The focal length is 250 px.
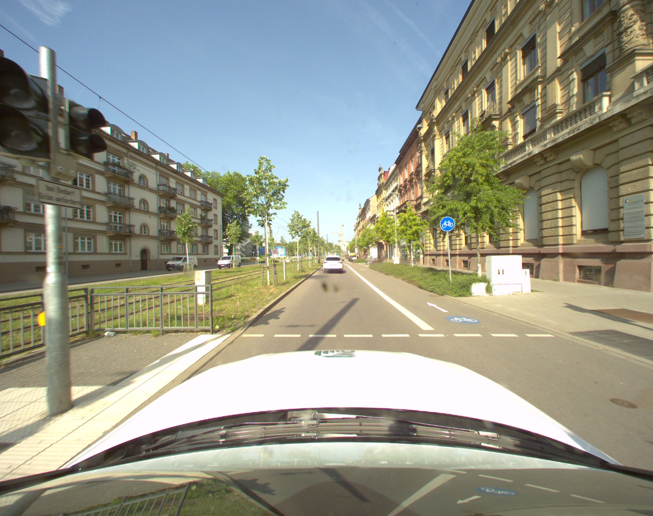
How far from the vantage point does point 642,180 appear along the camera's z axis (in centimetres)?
823

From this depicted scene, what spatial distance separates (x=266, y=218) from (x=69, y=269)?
24.3m

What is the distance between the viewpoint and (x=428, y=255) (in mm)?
28698

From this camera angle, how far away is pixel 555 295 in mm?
8180

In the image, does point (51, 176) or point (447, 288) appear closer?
point (51, 176)

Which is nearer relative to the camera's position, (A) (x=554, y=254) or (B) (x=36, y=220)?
(A) (x=554, y=254)

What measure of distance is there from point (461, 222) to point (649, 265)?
19.2 ft

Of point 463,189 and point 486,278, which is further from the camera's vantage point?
point 463,189

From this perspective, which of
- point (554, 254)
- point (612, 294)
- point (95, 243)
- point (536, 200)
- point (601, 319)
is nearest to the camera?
point (601, 319)

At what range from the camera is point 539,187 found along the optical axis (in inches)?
499

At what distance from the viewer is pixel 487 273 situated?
970 cm

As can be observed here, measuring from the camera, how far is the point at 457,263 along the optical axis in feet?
70.1

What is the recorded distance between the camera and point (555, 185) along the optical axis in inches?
456

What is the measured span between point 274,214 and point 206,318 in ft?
24.9

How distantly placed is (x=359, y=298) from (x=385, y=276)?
10364mm

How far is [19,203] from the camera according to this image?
20232mm

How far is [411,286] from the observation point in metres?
12.5

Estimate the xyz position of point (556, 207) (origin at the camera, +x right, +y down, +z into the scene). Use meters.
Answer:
(10.96, -2.38, 11.62)

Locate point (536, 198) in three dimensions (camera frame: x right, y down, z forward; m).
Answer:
(11.49, -3.22, 13.36)

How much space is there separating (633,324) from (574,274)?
7.50 meters

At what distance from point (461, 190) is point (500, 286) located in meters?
4.49

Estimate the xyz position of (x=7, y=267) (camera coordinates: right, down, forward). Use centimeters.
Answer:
(-2410, 70, 1938)

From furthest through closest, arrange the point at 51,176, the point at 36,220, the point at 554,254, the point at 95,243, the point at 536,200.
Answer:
the point at 95,243 > the point at 36,220 > the point at 536,200 > the point at 554,254 > the point at 51,176
